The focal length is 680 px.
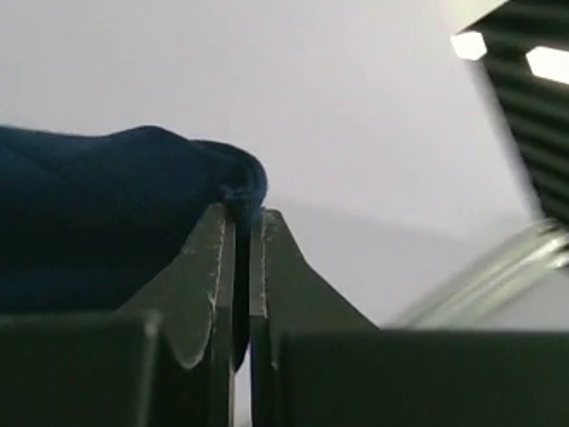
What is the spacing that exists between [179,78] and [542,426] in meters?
0.451

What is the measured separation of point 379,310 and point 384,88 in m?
0.192

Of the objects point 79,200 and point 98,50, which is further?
point 98,50

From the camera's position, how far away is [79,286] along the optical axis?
19.0 cm

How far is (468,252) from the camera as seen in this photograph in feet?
1.975

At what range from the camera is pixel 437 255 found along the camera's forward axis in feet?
1.938

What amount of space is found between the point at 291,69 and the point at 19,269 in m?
0.329

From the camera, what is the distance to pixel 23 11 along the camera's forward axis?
1.363ft

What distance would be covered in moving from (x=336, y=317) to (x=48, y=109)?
1.310 feet

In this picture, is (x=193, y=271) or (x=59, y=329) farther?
(x=193, y=271)

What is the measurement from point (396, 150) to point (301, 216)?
93mm

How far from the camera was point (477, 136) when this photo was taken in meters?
0.564

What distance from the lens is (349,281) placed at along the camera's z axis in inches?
22.37

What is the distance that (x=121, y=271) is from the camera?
187 millimetres

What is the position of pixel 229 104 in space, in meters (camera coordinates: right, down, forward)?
(-0.040, -0.079, 0.483)

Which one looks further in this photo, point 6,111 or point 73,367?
point 6,111

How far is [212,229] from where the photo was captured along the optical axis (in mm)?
128

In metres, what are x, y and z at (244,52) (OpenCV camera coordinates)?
(-0.028, -0.115, 0.473)

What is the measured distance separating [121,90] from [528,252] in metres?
0.382

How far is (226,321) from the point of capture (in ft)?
0.287

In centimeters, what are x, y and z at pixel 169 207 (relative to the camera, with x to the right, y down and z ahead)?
(-3.0, -0.2, 17.6)

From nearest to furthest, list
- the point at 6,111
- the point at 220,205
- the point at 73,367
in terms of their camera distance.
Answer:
the point at 73,367 < the point at 220,205 < the point at 6,111

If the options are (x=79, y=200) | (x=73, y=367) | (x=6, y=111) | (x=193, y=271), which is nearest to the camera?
(x=73, y=367)
